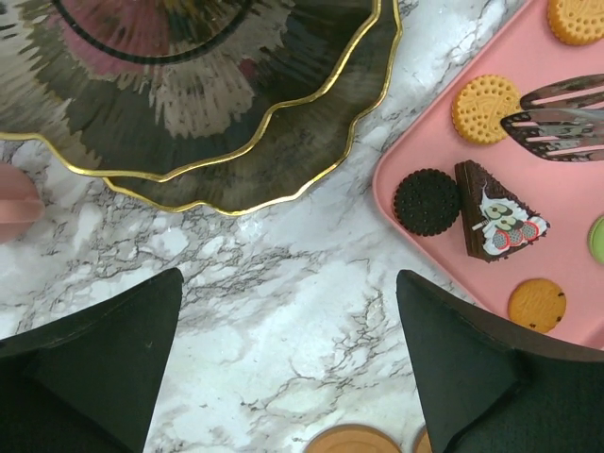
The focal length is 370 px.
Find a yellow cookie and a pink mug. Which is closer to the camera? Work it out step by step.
Yellow cookie: at (489, 98), depth ≈ 26.0 cm
Pink mug: at (22, 207), depth ≈ 22.2 cm
Compare the depths: 22.2 < 26.0
Closer to the camera: pink mug
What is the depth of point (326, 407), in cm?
30.3
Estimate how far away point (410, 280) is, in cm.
13.2
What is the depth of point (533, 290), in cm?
27.6
